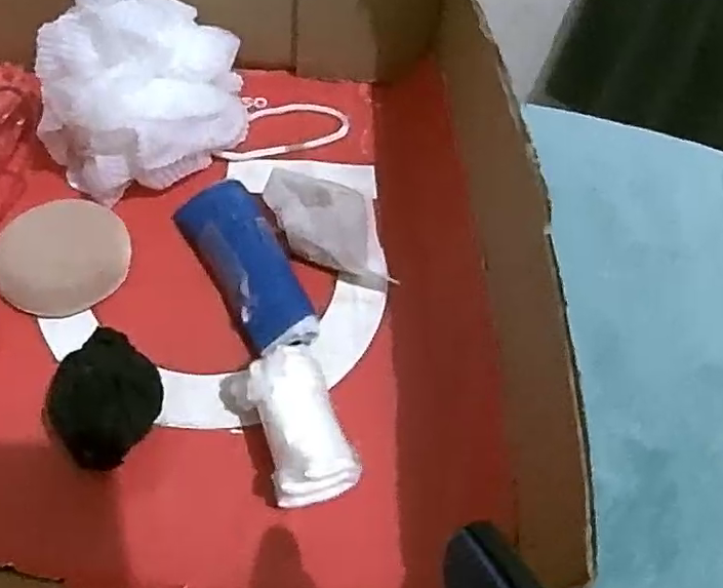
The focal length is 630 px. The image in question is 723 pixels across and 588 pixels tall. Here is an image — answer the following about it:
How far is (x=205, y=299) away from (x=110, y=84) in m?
0.088

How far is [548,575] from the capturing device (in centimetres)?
13.7

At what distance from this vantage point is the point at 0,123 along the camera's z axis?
0.734ft

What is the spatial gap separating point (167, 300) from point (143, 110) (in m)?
0.072

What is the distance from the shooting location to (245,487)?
187 millimetres

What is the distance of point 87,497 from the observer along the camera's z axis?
174 mm

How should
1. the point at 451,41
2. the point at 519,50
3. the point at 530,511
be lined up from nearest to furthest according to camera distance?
1. the point at 530,511
2. the point at 451,41
3. the point at 519,50

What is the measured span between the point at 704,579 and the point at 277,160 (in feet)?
0.815

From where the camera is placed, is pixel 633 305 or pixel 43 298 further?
pixel 633 305

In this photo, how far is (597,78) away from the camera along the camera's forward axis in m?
1.061

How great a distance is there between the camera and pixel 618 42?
973 millimetres

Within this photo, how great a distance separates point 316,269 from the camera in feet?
0.797

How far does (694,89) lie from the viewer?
773 mm

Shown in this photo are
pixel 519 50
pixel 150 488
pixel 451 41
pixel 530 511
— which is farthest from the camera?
pixel 519 50

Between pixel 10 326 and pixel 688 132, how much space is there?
2.889 feet

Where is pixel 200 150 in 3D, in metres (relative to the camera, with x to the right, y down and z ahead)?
(-0.063, -0.059, 0.244)

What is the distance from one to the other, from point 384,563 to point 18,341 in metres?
0.149

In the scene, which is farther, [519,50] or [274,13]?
[519,50]

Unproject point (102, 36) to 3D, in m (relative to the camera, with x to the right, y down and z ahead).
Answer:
(-0.089, -0.097, 0.203)

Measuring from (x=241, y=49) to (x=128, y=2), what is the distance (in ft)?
0.298

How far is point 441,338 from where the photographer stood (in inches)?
8.61

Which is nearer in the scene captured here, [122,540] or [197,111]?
[122,540]

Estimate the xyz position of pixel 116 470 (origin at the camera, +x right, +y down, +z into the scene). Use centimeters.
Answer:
(-7.6, 5.6, 18.1)
